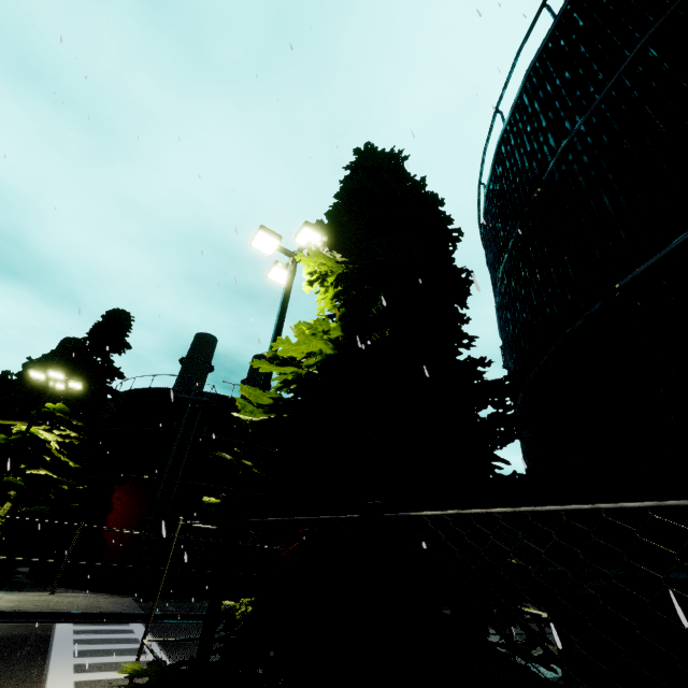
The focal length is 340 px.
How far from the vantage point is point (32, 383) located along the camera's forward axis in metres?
23.9

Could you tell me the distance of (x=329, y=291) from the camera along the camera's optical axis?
8.69 meters

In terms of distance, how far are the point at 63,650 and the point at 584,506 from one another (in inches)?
575

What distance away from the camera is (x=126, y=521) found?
2067cm

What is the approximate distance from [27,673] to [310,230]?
12448 millimetres

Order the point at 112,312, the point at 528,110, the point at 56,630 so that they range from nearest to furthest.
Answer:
the point at 528,110 < the point at 56,630 < the point at 112,312

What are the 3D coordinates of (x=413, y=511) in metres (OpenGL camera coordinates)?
(0.86, -2.06, -4.24)

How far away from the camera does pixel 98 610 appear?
13898 millimetres

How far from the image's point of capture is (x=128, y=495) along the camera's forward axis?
70.5 feet

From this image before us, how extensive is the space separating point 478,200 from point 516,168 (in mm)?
3838

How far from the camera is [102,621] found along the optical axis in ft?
42.9

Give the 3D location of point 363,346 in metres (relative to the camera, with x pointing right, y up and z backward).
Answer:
(0.32, -0.04, -5.48)

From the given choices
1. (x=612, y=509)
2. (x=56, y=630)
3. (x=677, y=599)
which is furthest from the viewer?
(x=56, y=630)

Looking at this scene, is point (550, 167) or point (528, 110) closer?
point (550, 167)

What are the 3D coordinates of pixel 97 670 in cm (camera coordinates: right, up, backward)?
(-619, -819, -863)

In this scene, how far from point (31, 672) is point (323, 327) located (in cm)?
1100

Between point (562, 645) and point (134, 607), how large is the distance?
1719cm

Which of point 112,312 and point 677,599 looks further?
point 112,312

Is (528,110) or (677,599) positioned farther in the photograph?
(528,110)

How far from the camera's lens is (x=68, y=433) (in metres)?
21.5

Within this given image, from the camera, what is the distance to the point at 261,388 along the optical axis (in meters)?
7.50

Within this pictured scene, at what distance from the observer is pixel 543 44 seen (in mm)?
7086

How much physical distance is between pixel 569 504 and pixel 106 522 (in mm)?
25498
